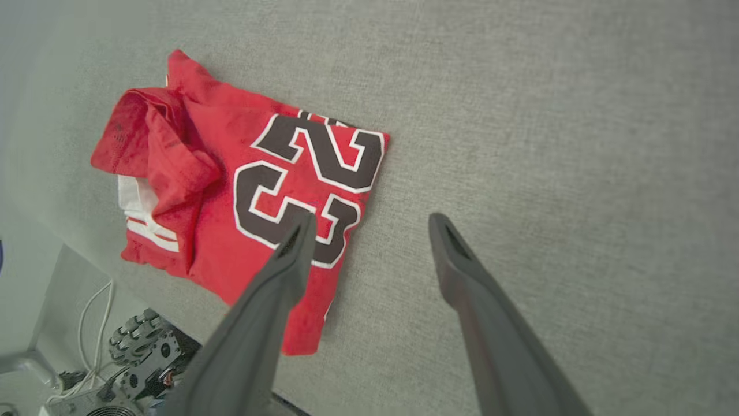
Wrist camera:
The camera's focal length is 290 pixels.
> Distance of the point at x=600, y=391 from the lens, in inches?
I'd say 5.3 in.
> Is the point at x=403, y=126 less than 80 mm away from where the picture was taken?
No
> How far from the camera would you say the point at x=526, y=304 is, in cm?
The camera is 15.0 cm from the point at x=526, y=304.
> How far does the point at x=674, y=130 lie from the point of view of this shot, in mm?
I'd estimate 138 mm.
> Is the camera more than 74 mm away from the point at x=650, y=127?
Yes
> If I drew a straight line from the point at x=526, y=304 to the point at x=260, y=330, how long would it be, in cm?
About 14.1 cm apart.
